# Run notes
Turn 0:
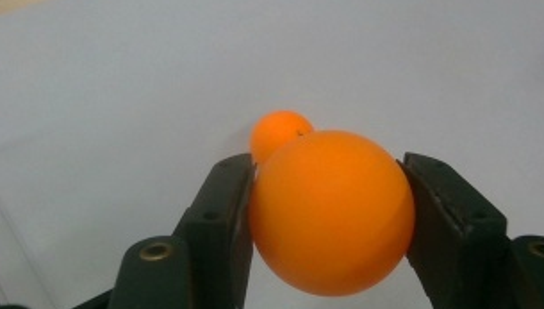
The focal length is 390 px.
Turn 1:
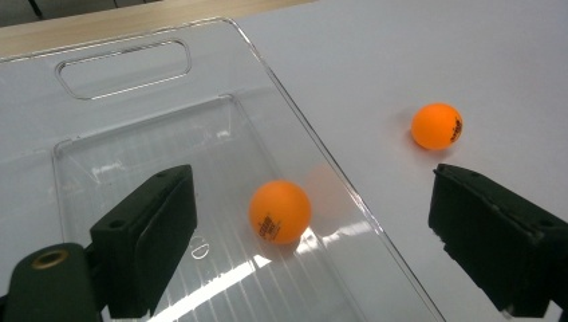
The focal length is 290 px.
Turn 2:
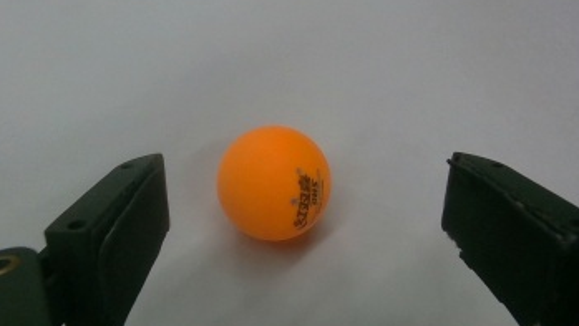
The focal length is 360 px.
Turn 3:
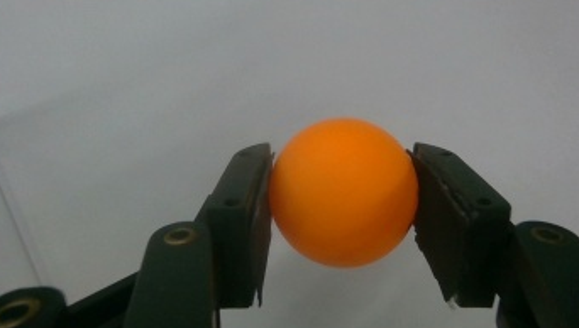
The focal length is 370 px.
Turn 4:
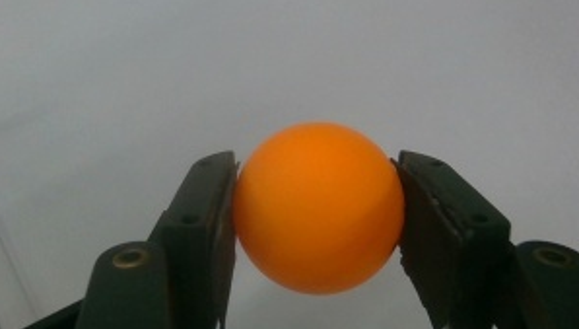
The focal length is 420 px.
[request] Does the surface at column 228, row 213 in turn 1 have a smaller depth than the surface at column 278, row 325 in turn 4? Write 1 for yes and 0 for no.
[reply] 0
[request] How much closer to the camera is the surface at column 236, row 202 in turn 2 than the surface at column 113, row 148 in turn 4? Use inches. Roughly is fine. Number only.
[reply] 3
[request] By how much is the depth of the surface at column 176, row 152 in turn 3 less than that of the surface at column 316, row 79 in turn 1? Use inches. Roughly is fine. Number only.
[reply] 4
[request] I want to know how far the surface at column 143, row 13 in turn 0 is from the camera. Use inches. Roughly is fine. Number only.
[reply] 12
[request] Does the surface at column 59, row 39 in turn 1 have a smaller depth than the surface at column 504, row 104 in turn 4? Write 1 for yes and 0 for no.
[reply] 0
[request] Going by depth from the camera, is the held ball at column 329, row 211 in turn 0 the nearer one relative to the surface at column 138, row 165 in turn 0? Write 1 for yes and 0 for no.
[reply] 1
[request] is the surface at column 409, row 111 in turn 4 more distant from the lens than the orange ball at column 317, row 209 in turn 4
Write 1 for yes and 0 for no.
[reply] 1
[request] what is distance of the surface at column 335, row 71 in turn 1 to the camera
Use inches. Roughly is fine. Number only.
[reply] 12
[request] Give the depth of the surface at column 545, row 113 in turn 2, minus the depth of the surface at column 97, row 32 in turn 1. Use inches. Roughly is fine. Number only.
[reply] -6
